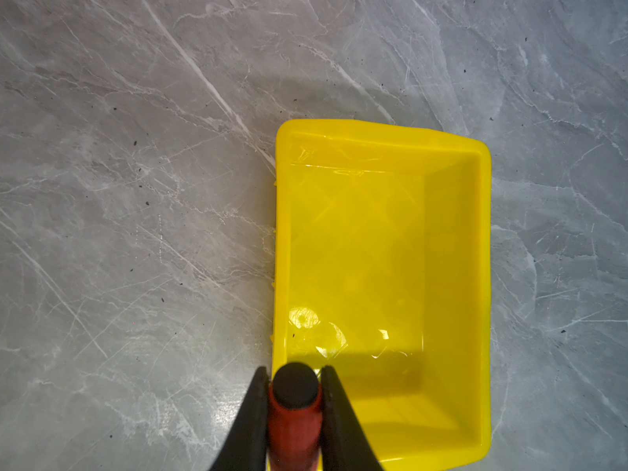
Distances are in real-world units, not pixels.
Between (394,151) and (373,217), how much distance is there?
0.252 feet

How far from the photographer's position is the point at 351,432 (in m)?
0.058

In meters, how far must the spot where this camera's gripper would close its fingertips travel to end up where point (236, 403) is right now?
0.193

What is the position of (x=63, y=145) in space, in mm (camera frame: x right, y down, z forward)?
(-219, -74, 216)

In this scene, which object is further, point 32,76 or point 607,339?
point 607,339

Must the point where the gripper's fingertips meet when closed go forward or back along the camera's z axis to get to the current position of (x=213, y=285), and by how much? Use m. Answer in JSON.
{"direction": "forward", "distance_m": 0.149}

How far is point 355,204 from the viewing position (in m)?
0.279

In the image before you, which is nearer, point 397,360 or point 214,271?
point 214,271

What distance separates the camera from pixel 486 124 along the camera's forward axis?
0.326 m

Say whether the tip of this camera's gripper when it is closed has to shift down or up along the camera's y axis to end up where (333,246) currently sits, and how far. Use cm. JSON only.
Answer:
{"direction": "up", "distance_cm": 3.9}

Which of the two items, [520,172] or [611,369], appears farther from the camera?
[611,369]

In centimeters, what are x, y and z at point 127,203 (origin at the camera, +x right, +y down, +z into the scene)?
(-16.8, -2.7, 22.8)

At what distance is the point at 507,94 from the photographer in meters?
0.335

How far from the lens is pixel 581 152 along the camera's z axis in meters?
0.362

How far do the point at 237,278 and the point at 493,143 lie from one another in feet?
1.085

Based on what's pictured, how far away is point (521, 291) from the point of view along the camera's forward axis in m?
0.333

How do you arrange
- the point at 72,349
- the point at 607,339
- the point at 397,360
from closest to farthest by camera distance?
the point at 72,349
the point at 397,360
the point at 607,339

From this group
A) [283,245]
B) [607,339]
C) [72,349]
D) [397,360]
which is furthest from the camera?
[607,339]

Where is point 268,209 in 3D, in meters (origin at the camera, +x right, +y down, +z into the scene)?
(-0.046, -0.024, 0.258)

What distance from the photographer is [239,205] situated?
0.825 ft

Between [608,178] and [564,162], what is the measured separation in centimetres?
7.5

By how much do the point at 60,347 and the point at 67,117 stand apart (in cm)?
18.7

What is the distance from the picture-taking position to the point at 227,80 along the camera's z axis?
0.823 feet

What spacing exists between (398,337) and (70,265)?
319 mm

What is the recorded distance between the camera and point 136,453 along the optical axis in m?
0.225

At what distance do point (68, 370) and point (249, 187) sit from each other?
214mm

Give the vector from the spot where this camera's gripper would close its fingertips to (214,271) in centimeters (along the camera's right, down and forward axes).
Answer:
(-8.8, -1.8, 15.0)
